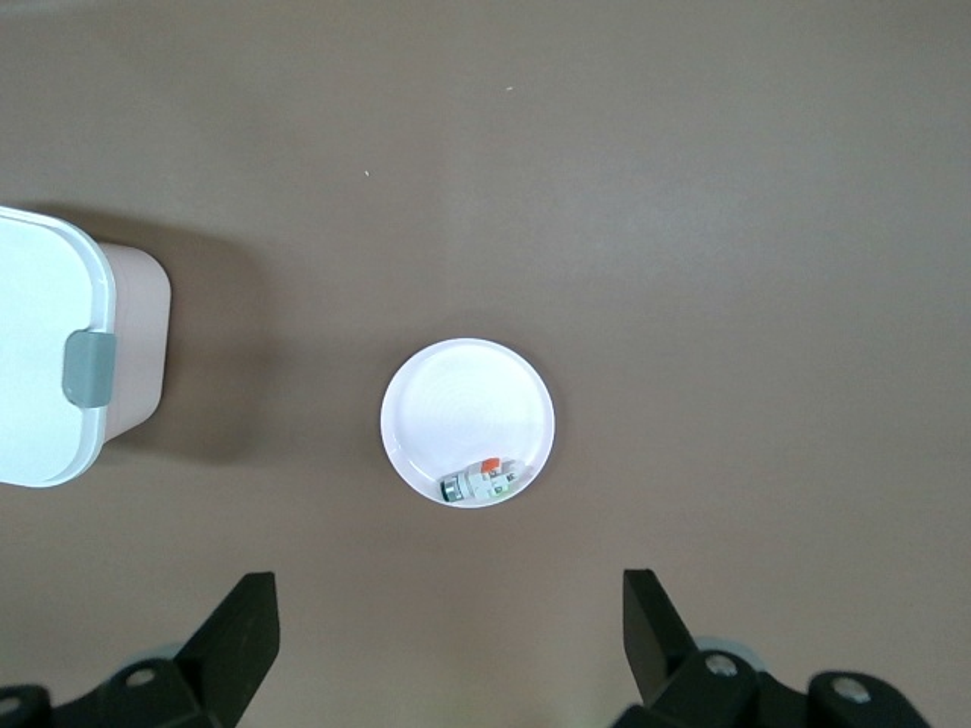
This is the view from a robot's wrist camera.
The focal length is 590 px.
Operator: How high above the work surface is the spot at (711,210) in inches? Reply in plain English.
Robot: Its height is 0.0 in.
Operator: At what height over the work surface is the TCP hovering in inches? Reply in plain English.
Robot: I'd estimate 18.5 in.
